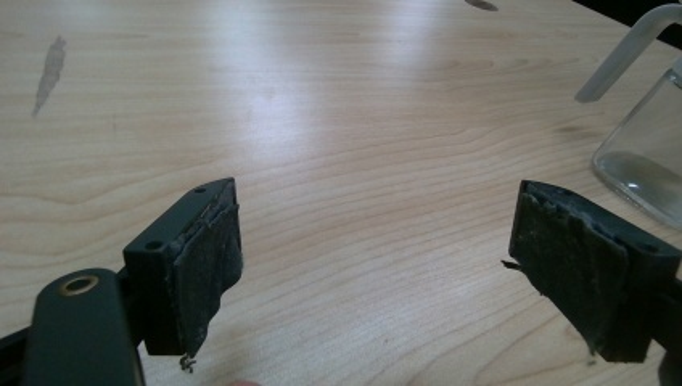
Prompt: distance from camera to the jar at [644, 161]?
Response: 200mm

Prompt: So how much further back is pixel [53, 221] than pixel [631, 330], then?
Response: 67mm

Prompt: What distance separates pixel [78, 290] from the camera?
Response: 60mm

Prompt: Depth reading at pixel [187, 205]?
Response: 80mm

Prompt: Estimate, in the real 3D scene, the distance from pixel [631, 330] to pixel [394, 285].
Response: 82mm

Prompt: What is the depth value of pixel [394, 285]?
Response: 140mm

Prompt: dist pixel [187, 205] to the jar at [644, 161]?
Response: 243mm

